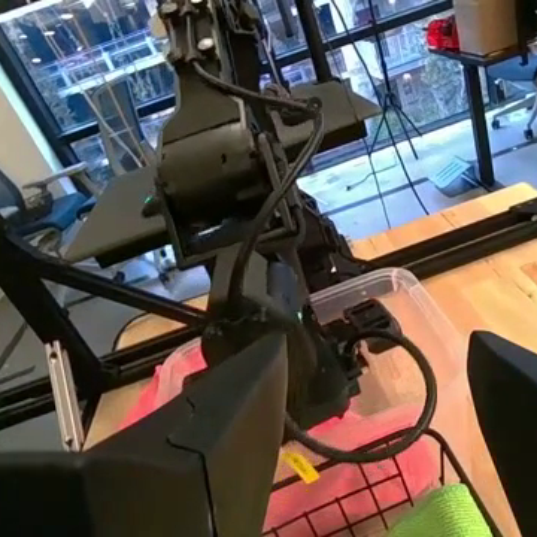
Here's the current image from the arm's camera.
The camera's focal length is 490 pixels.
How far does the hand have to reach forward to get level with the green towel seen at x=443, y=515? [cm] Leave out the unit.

11.3

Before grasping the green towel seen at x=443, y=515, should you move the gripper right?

yep

